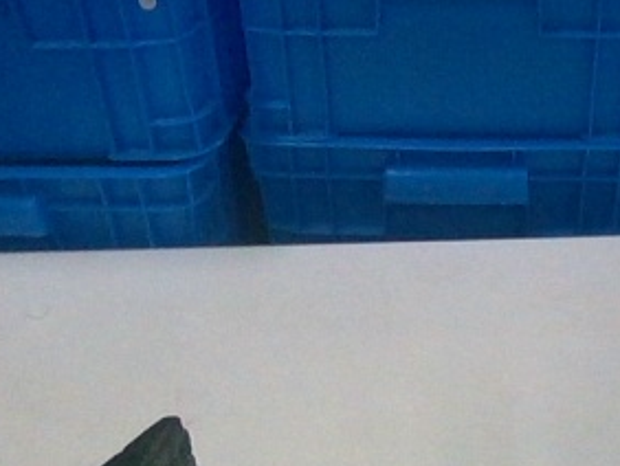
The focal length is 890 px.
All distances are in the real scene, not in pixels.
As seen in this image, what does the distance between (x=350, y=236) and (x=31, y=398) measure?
259 mm

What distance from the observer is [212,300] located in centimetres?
57.8

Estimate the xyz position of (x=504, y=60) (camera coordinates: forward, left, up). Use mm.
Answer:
(591, -131, 117)

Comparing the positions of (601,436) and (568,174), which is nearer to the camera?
(601,436)

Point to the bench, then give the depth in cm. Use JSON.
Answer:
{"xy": [467, 427], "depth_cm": 45.3}

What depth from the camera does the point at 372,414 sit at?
47.2 centimetres

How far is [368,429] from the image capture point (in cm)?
46.2

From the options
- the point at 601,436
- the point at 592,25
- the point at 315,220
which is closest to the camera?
the point at 601,436

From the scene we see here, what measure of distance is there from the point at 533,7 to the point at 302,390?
28.6cm

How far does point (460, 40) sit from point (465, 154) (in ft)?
0.272

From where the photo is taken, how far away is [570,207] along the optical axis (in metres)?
0.639

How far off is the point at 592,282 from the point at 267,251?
218mm

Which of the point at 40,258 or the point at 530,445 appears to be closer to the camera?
the point at 530,445

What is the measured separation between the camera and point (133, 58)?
58.5 centimetres

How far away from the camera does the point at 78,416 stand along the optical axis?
1.649 feet

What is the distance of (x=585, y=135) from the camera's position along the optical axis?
2.006 feet

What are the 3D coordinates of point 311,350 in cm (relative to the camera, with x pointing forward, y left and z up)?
(52.3, -0.2, -6.8)

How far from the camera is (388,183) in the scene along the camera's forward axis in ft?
2.090
